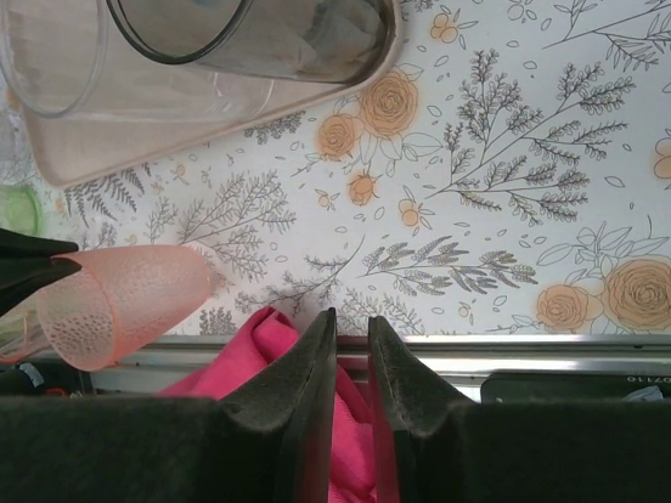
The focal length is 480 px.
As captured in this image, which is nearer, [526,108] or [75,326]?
[526,108]

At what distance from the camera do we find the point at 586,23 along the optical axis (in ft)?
0.78

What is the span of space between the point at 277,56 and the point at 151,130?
0.23m

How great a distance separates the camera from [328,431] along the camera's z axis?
0.11 m

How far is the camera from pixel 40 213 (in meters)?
0.50

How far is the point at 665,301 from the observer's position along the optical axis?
0.775 ft

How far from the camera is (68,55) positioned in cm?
22.4

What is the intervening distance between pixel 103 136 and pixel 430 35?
300mm

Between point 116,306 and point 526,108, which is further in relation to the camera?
point 116,306

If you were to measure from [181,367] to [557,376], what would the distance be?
31.3 cm

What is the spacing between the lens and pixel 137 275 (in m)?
0.30

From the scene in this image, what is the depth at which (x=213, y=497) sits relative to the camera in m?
0.04

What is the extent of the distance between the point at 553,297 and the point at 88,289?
0.28 m

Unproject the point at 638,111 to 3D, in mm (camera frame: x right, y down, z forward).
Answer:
(151, -70, 231)

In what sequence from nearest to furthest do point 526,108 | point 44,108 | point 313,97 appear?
point 44,108, point 526,108, point 313,97

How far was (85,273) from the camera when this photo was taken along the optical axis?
11.82 inches

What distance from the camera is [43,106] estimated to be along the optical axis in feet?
0.77

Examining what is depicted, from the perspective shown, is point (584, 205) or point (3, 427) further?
point (584, 205)

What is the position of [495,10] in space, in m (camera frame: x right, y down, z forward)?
(0.087, -0.131, 0.258)

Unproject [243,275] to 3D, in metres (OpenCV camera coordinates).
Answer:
(-0.071, 0.019, 0.376)

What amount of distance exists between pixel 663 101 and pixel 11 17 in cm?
31.7

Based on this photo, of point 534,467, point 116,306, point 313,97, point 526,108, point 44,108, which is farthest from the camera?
point 313,97

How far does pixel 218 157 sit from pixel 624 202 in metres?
0.28
